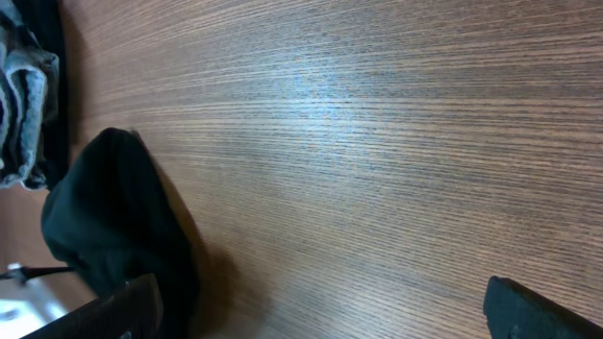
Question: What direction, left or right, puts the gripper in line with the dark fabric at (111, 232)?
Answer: left

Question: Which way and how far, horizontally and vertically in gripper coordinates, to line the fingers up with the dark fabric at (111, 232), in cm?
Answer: left by 19.3, then down by 10.2

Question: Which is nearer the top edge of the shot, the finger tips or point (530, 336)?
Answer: the finger tips

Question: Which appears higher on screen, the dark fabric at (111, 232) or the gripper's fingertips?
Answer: the dark fabric at (111, 232)

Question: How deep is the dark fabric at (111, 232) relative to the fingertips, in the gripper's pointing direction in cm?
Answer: 17.1

